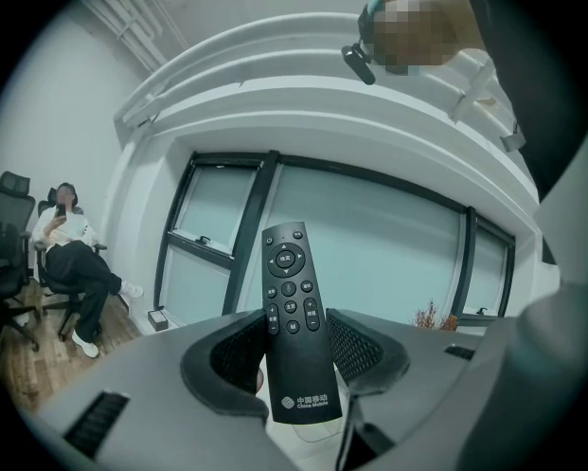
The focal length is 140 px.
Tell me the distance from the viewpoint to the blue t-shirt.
no blue t-shirt visible
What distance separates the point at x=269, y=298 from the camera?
10.7 cm
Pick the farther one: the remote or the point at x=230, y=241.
the point at x=230, y=241
